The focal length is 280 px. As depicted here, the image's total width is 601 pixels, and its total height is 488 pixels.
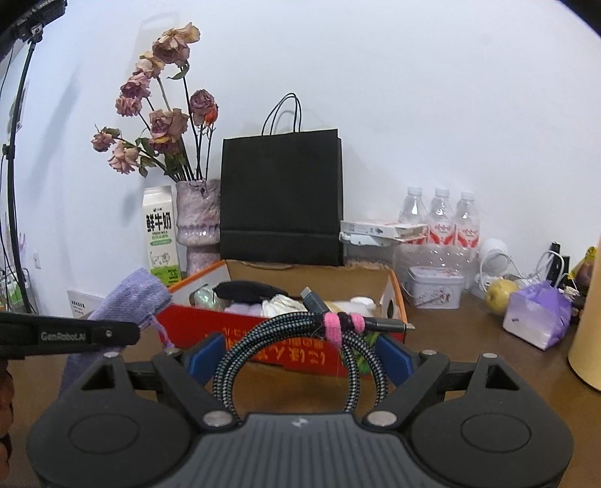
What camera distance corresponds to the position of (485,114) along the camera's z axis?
0.465 metres

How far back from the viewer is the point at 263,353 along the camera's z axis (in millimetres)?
317

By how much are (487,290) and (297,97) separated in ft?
1.917

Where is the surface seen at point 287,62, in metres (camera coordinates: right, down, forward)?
(-0.034, -0.508, 0.540)

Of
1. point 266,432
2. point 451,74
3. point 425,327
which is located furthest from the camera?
point 451,74

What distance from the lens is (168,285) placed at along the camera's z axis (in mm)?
603

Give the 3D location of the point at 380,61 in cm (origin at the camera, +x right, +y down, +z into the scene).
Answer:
(18.3, -48.4, 49.2)

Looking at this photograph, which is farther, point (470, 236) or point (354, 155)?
point (354, 155)

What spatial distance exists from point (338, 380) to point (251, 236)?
0.361 metres

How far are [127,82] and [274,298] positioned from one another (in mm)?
508

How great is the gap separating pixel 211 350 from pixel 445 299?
1.557 ft

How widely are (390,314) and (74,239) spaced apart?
120.0 centimetres

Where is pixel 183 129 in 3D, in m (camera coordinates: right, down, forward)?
(-0.240, -0.286, 0.478)

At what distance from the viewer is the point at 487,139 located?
0.482 m

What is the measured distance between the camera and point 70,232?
873 mm

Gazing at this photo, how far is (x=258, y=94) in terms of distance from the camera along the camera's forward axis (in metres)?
0.581

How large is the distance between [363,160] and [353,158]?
0.90 inches

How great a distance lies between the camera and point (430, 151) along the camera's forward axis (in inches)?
20.88

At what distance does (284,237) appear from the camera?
54.7 cm

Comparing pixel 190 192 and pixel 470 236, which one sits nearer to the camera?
pixel 470 236

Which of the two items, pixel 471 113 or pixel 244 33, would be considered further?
pixel 244 33

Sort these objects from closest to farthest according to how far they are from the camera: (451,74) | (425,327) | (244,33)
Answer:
(425,327) → (451,74) → (244,33)

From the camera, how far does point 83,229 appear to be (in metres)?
0.843
